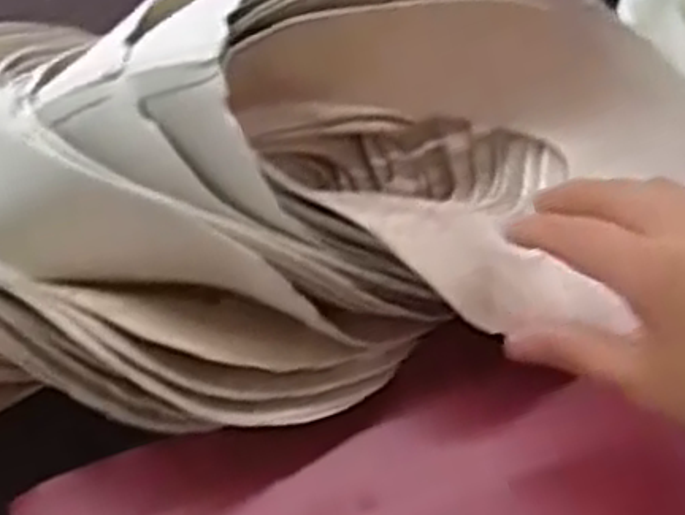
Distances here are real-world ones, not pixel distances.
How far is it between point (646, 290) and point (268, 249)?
0.479 feet

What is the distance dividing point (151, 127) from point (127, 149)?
1.2 centimetres

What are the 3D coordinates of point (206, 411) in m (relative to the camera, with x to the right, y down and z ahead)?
(-0.052, 0.060, 0.404)

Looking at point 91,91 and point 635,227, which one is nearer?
point 635,227

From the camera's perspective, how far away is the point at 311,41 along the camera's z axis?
483mm

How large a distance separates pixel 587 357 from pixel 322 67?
199mm

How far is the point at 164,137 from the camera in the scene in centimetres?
40.5

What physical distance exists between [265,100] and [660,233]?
22.2 cm

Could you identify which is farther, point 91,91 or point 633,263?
point 91,91

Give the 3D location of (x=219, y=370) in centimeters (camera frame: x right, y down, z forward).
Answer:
(-4.7, 4.4, 40.5)

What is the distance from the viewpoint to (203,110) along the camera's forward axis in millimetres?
401

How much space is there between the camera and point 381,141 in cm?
52.0

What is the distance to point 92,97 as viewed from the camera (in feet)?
1.336

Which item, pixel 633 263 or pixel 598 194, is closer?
pixel 633 263

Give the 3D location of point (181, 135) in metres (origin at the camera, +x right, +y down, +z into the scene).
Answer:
(-0.060, -0.046, 0.404)

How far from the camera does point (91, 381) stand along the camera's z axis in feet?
1.309

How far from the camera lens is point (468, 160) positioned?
49.6 cm

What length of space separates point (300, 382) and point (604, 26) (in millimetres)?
209

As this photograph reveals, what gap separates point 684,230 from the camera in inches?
13.60

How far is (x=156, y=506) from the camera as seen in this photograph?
1.386 feet

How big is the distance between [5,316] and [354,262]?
0.132 m
